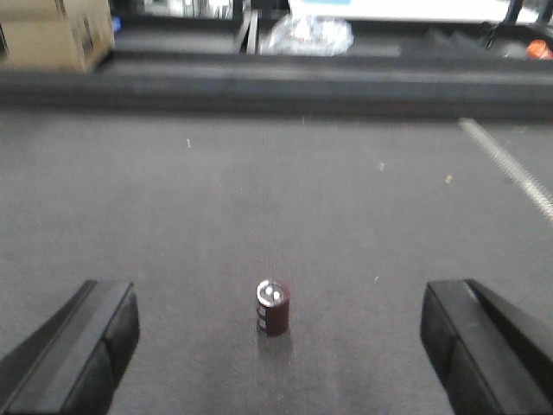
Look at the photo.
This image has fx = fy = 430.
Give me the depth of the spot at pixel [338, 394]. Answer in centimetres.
36.1
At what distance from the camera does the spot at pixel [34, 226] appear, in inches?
21.0
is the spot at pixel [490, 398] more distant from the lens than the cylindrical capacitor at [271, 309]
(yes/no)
No.
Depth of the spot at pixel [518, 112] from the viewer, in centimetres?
87.2
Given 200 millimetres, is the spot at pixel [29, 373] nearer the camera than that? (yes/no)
Yes.
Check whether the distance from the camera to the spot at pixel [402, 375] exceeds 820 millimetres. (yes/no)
No.
